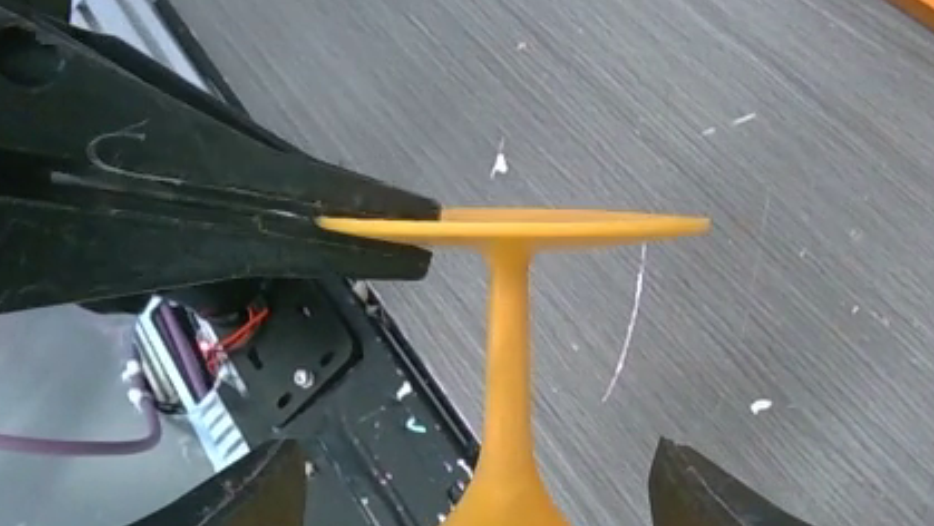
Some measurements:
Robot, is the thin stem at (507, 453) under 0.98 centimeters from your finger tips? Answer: no
